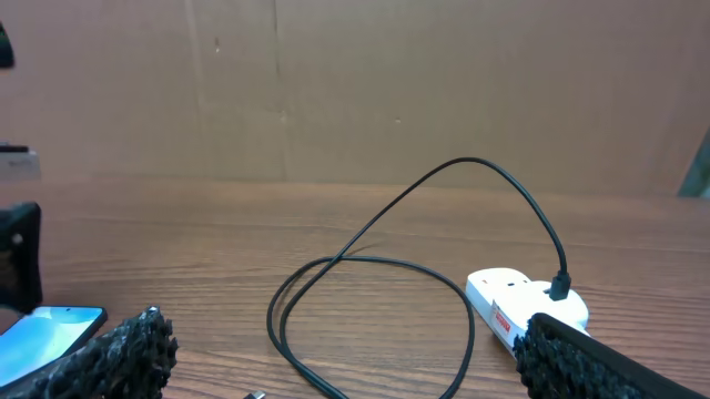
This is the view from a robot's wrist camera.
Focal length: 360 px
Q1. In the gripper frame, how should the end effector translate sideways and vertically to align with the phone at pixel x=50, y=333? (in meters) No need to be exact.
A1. 0.27 meters to the left, 0.17 meters down

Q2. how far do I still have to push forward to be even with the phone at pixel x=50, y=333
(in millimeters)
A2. about 166 millimeters

